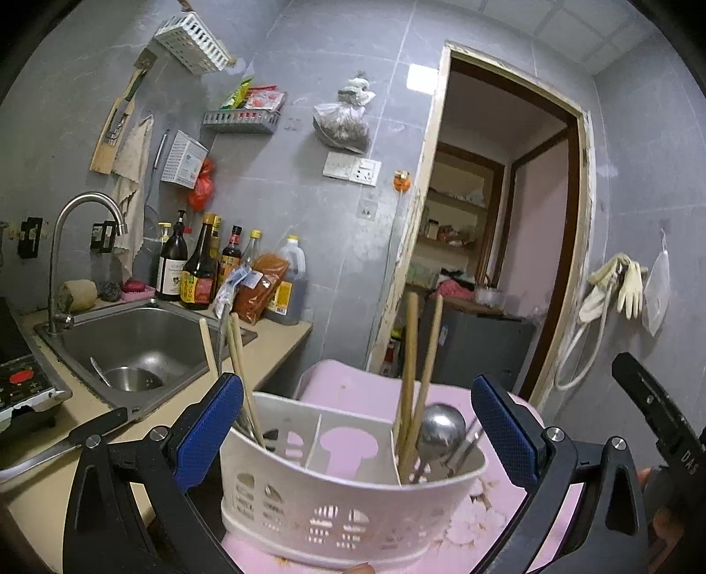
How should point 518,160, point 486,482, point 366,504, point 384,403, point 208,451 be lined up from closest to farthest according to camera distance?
point 208,451 < point 366,504 < point 486,482 < point 384,403 < point 518,160

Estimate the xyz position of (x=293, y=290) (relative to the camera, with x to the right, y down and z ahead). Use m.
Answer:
(-0.172, -0.022, 0.753)

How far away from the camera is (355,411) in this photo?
0.403 meters

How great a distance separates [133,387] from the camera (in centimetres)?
40.6

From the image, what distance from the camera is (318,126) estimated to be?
0.690 metres

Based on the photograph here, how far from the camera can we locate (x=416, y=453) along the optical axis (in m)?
0.175

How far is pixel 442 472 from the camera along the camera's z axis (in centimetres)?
16.7

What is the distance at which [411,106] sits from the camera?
0.748 metres

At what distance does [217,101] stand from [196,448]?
107.7 cm

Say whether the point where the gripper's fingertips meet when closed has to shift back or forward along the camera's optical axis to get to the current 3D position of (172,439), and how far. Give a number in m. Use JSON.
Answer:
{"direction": "back", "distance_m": 0.070}

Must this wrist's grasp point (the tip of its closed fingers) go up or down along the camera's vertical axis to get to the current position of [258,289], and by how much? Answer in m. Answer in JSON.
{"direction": "up", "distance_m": 0.058}

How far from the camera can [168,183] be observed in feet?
2.092

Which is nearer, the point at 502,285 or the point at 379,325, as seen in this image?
the point at 379,325

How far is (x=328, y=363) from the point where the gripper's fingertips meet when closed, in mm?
441

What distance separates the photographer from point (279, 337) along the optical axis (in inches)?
25.69

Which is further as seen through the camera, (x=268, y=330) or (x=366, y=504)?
(x=268, y=330)

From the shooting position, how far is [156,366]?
545 millimetres

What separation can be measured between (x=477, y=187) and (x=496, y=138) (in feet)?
1.609

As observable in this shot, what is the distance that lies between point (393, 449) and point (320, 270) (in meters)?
0.701

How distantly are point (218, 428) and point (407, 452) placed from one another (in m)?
0.144

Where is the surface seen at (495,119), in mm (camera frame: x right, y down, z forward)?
(1075, -1359, 1529)

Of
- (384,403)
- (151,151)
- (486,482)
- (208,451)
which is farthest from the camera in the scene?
(151,151)

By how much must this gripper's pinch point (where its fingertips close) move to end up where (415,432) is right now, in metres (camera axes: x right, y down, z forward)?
(0.045, 0.065, 0.048)

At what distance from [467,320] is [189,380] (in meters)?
1.151

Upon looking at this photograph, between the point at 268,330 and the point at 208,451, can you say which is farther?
the point at 268,330

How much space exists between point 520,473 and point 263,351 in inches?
21.36

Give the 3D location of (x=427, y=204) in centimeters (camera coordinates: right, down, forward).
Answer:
(60.6, -77.4, 209.0)
